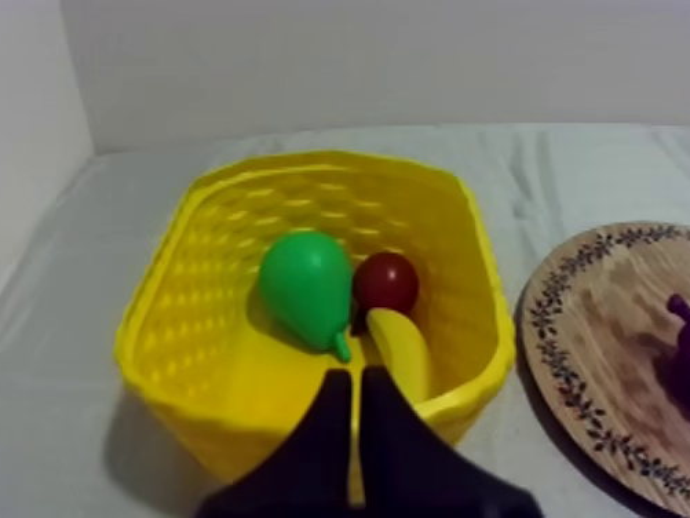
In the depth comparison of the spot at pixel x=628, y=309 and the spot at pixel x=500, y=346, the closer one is the spot at pixel x=500, y=346.
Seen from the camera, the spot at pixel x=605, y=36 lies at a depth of 24.2 in.
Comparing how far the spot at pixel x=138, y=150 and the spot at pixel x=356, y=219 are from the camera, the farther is the spot at pixel x=138, y=150.
